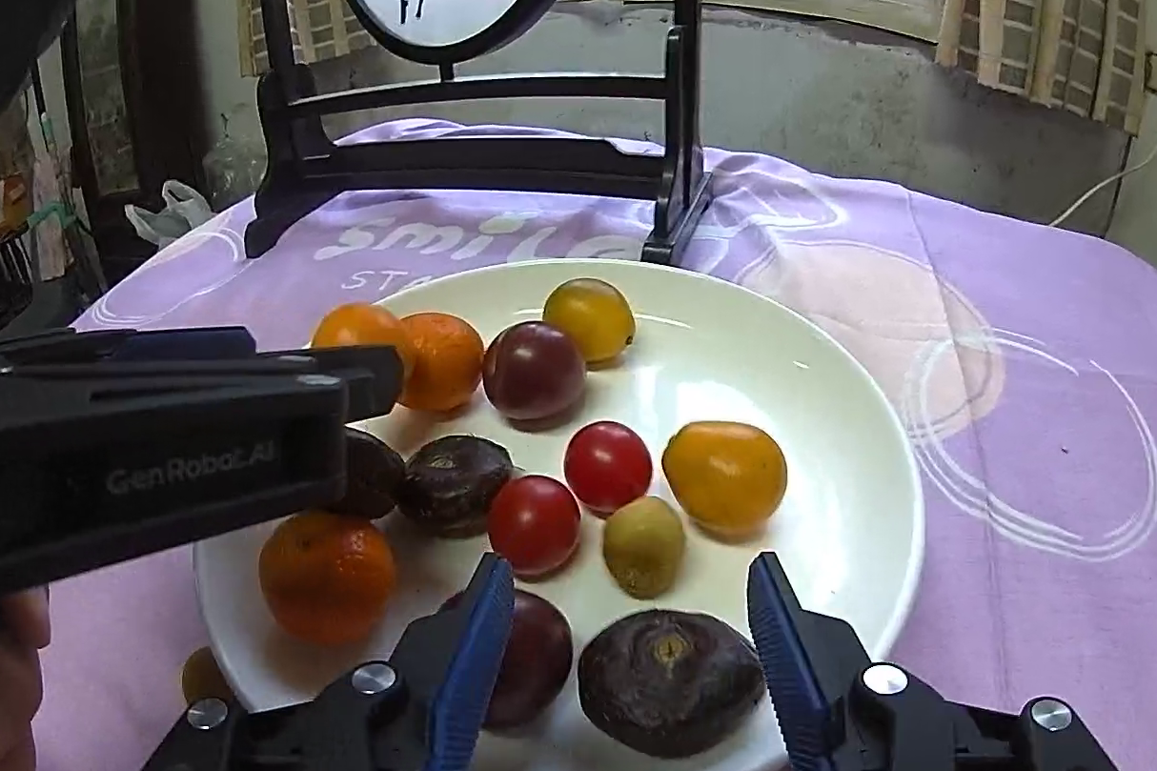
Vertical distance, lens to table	0.17 m
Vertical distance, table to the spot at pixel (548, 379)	0.03 m
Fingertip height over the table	0.05 m
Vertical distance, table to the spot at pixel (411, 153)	0.04 m
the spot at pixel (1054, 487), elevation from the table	0.00 m
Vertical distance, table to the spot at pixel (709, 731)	0.03 m
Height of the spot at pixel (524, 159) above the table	0.03 m
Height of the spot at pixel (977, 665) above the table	0.00 m
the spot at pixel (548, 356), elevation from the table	0.03 m
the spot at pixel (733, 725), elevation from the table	0.03 m
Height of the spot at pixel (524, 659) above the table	0.04 m
